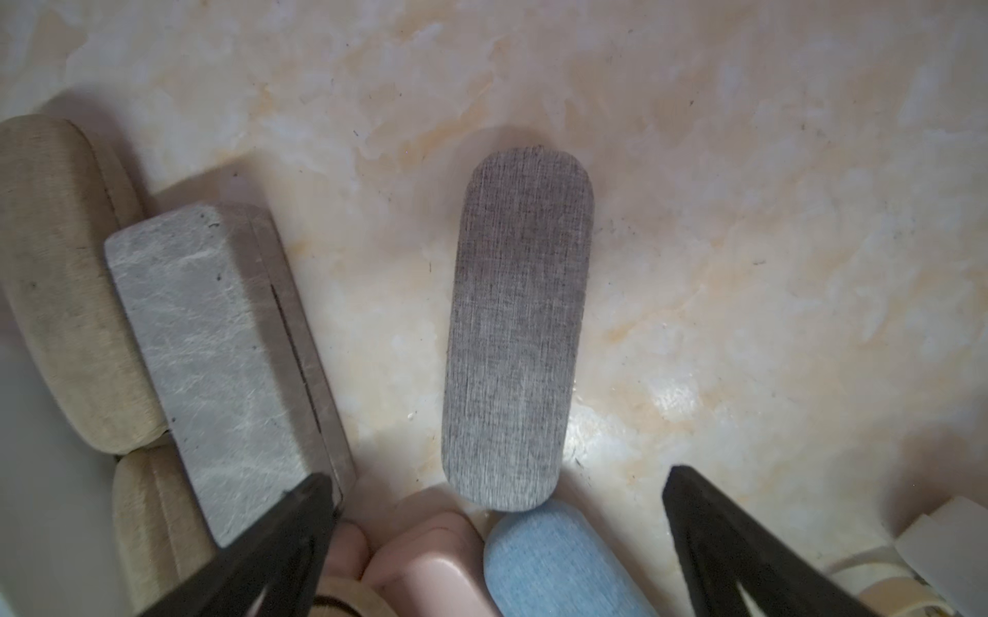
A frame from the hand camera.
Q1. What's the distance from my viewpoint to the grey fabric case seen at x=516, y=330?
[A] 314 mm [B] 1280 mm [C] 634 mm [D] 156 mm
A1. [D]

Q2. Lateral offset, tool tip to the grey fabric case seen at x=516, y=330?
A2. right 8 mm

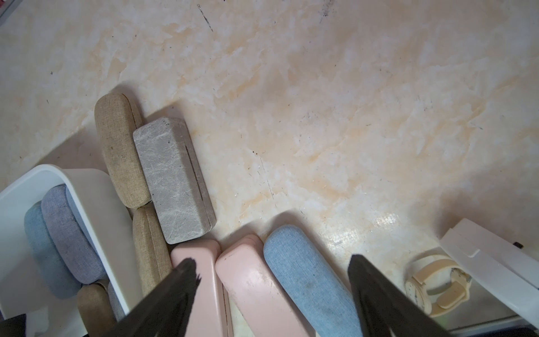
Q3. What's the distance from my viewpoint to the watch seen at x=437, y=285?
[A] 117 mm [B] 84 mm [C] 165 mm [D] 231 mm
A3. [D]

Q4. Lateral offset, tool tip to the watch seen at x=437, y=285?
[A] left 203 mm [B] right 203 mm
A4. [B]

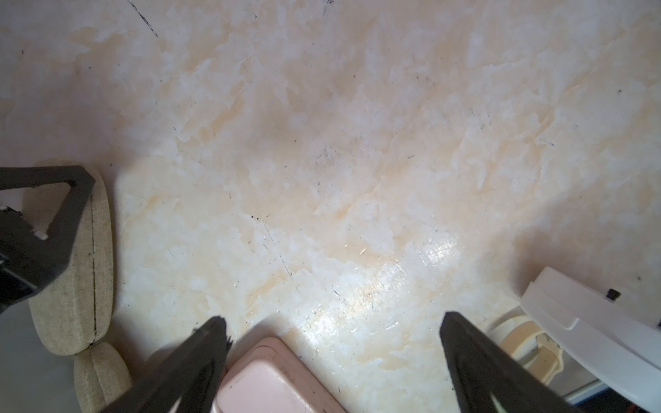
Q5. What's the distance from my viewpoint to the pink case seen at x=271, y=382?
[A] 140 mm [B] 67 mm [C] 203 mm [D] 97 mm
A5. [C]

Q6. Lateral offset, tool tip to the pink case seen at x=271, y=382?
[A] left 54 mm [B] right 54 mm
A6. [A]

